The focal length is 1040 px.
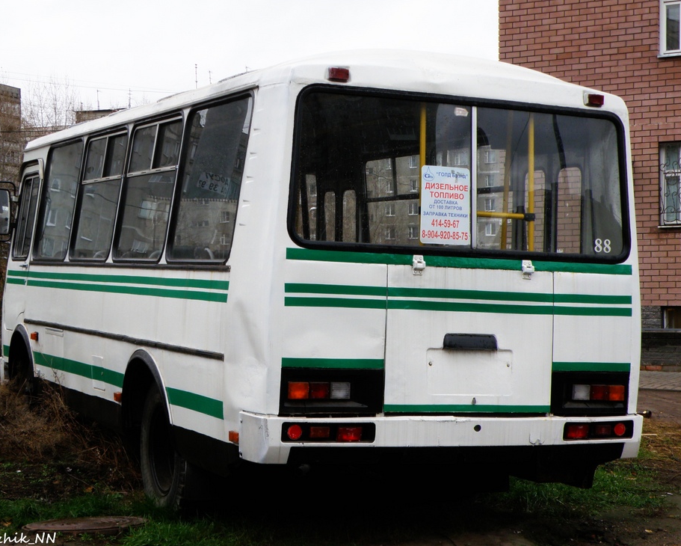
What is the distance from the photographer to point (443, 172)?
5.69 meters

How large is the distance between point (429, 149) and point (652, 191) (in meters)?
11.4

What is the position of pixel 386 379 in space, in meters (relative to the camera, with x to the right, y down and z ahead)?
(0.24, 0.55, 5.43)

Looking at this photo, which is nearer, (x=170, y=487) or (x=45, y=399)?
(x=170, y=487)

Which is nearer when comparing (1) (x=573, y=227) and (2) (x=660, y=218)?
(1) (x=573, y=227)

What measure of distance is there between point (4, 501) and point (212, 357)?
1.92 metres

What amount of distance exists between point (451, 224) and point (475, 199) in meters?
0.20

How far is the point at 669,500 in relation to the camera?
720 cm

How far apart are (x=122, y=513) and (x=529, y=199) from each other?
3117 millimetres

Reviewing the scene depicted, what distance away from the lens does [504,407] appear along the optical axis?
564 cm

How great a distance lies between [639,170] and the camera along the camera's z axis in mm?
16350

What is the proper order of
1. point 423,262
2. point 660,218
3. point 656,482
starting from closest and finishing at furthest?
point 423,262 < point 656,482 < point 660,218

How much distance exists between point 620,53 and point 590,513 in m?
11.4

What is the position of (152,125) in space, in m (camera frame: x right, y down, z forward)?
(-1.25, -0.99, 6.97)

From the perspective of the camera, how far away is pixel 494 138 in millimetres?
5844

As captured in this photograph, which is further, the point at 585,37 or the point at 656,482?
the point at 585,37

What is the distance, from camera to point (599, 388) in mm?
5896

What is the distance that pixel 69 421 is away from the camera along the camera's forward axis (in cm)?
857

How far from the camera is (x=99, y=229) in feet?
25.5

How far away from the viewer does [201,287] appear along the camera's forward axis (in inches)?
233

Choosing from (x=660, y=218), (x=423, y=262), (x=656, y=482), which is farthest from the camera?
(x=660, y=218)

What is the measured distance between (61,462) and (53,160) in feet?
9.07

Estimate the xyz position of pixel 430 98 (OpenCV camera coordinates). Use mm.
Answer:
(490, -953, 5684)
